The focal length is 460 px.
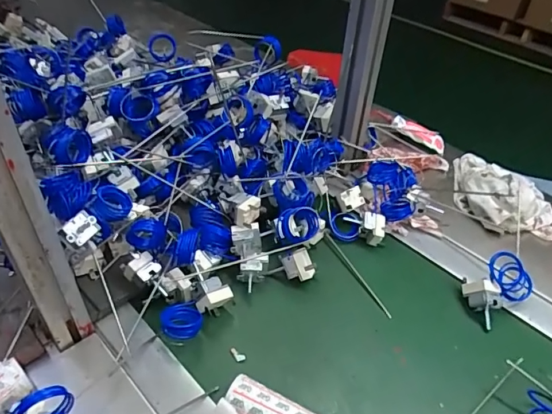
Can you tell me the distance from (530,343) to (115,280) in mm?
493

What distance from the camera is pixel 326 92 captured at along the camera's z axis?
2.632 feet

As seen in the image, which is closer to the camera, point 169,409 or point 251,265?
point 169,409

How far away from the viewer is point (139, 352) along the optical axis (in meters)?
0.498

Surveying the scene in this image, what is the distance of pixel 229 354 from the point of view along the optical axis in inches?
20.15

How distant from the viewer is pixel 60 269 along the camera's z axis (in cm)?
44.1

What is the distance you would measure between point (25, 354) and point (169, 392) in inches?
6.04

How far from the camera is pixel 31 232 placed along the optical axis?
39.6 cm

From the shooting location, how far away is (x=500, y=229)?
64.1 centimetres

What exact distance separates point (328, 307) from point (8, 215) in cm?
36.0

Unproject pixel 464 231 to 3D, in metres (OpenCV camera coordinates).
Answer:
(0.274, 0.035, 0.671)

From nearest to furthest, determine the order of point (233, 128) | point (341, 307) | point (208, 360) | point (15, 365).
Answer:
point (15, 365) → point (208, 360) → point (341, 307) → point (233, 128)

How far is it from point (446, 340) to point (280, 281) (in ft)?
0.700

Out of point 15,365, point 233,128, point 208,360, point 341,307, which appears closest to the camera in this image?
point 15,365

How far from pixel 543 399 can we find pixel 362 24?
0.485 metres

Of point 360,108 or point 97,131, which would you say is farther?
point 360,108

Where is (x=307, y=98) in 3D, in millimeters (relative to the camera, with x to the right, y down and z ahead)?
(51, -173, 740)

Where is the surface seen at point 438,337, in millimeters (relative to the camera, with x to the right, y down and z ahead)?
(197, 159, 562)

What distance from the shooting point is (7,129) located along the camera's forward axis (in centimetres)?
33.7

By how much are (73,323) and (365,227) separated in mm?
376

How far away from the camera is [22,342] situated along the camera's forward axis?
47.6 cm

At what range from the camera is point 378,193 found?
26.80 inches

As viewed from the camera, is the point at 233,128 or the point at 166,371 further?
the point at 233,128
